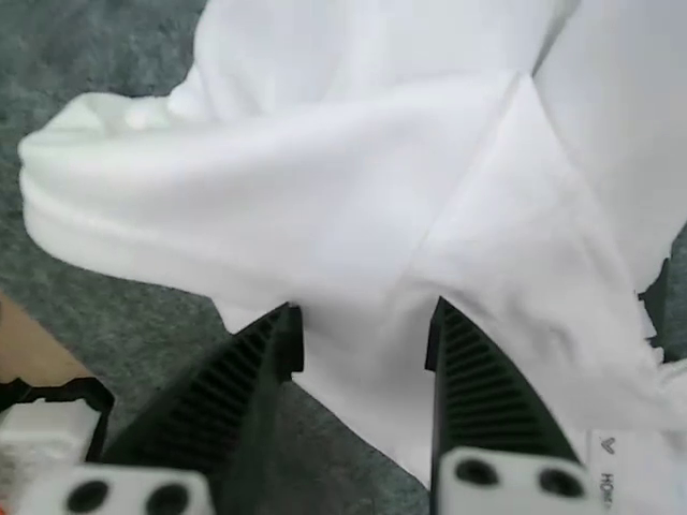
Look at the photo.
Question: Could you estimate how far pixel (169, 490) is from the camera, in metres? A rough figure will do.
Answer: ~0.07 metres.

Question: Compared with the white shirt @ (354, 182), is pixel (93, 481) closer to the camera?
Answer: Yep.

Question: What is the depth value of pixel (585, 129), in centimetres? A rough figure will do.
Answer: ~13 centimetres.

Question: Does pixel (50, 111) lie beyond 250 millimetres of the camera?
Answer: Nope.

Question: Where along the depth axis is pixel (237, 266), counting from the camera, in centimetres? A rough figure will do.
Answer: ~15 centimetres.

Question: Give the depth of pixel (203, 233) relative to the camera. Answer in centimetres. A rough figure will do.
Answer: ~14 centimetres.

